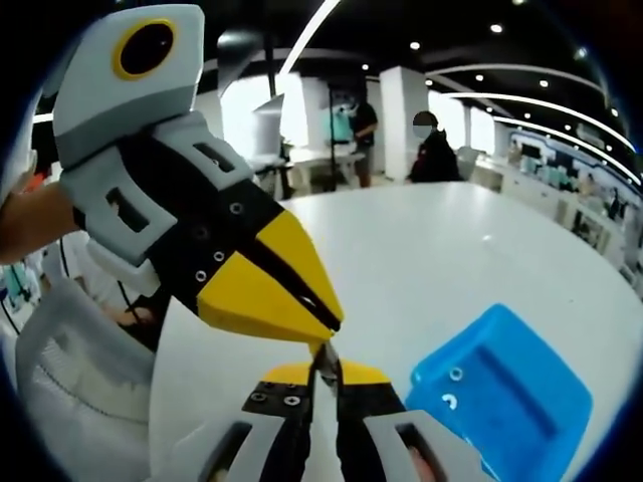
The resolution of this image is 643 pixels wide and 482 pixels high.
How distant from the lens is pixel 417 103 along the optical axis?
256.3cm

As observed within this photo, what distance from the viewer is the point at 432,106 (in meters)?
2.771

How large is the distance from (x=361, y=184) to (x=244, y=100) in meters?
2.227

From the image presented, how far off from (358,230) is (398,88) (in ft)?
11.244

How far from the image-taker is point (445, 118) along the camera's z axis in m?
2.963

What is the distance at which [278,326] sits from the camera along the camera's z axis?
0.067 m

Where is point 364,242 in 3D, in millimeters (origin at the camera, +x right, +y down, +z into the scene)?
(73, -24, 387)

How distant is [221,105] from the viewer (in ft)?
7.459

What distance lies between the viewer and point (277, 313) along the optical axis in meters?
0.068

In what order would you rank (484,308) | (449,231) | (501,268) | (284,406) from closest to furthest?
(284,406)
(484,308)
(501,268)
(449,231)

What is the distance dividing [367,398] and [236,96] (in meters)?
3.580

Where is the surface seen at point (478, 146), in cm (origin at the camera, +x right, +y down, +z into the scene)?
(330.8, -234.5, 319.5)

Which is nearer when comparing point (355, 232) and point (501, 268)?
point (501, 268)

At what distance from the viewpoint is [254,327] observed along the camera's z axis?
66 millimetres

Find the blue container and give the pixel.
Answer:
[517,403]

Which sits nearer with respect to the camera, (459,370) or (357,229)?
(459,370)

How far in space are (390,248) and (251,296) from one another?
1.078 feet

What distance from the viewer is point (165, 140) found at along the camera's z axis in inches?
2.47
